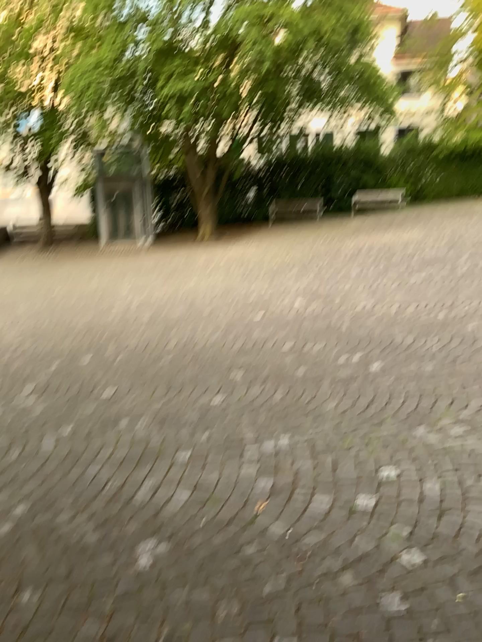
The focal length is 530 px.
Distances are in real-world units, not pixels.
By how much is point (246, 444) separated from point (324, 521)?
0.94m

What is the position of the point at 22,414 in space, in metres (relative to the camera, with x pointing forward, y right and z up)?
(4.28, -1.76, -0.76)

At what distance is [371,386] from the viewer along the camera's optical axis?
418cm

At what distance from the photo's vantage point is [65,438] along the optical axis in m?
3.73

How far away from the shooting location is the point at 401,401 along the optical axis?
384 centimetres

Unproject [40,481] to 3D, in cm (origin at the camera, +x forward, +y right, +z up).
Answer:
(320, -121, -97)

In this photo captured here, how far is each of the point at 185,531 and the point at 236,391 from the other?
181cm

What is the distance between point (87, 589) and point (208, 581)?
0.52 m

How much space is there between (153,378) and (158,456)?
1552 millimetres

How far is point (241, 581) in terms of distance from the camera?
7.41 ft

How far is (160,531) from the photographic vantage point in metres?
2.62

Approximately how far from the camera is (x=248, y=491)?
113 inches

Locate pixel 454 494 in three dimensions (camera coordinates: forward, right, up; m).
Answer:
(2.68, 1.06, -0.88)

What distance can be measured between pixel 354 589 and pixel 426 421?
1.59 metres

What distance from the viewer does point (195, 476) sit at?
121 inches

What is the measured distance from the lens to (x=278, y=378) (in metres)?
4.54

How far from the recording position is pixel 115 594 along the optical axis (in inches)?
88.9

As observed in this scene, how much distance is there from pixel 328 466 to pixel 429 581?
0.95 meters
